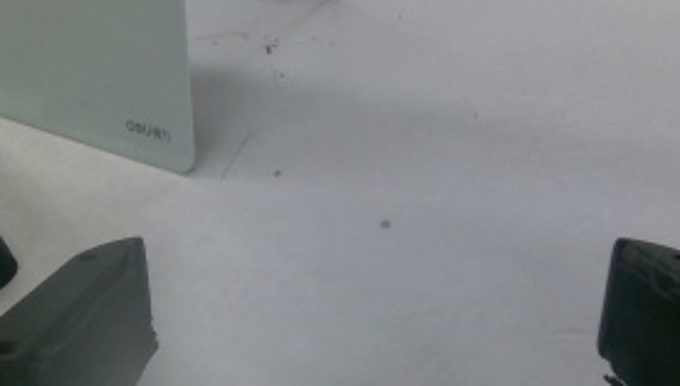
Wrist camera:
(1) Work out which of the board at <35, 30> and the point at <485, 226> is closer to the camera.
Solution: The point at <485, 226>, I think.
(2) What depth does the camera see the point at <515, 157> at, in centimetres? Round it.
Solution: 19 cm, roughly.
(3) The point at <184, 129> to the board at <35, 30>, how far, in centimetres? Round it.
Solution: It's about 8 cm.
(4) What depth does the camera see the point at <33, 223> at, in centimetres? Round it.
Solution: Approximately 19 cm.
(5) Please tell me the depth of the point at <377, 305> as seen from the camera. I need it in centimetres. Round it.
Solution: 15 cm, roughly.
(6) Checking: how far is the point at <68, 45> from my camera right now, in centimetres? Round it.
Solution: Its depth is about 21 cm.
